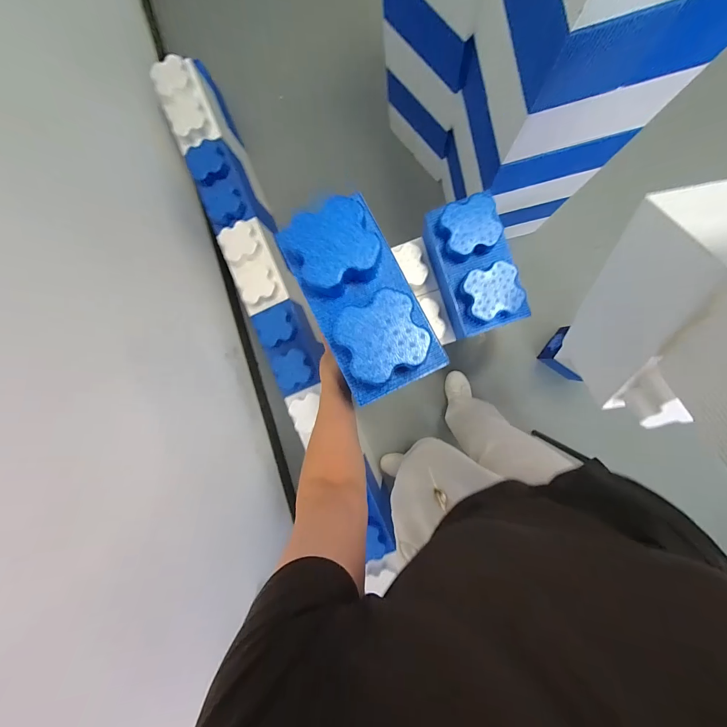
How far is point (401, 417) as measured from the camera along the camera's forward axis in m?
1.434

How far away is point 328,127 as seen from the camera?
1851 mm

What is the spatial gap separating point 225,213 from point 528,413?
1391 millimetres

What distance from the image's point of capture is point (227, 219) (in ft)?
3.746

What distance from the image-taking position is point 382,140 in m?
1.879

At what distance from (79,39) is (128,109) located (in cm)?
19.3

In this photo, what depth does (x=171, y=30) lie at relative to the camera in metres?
1.506

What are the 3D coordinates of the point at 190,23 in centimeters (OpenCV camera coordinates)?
(-78.8, -154.9, 151.3)

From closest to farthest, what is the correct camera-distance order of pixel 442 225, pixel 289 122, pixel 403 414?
1. pixel 442 225
2. pixel 403 414
3. pixel 289 122

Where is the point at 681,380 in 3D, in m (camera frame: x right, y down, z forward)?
(0.395, 0.022, 0.412)

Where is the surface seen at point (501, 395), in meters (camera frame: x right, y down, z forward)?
(0.591, 0.138, 1.417)

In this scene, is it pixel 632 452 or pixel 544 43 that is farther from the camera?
pixel 632 452

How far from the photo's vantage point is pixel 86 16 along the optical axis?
108.2 cm

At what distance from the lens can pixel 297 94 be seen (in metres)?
1.741

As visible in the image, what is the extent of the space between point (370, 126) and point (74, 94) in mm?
1316

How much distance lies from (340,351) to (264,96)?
6.136ft

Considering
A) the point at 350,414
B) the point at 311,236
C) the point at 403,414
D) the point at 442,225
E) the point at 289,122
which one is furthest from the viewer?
the point at 289,122

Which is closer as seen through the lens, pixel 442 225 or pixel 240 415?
pixel 442 225

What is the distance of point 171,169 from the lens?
4.536ft

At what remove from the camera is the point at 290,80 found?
1690mm

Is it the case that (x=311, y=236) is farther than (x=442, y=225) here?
No

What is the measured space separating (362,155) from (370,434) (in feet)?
5.263

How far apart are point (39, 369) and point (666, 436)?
5.136 feet
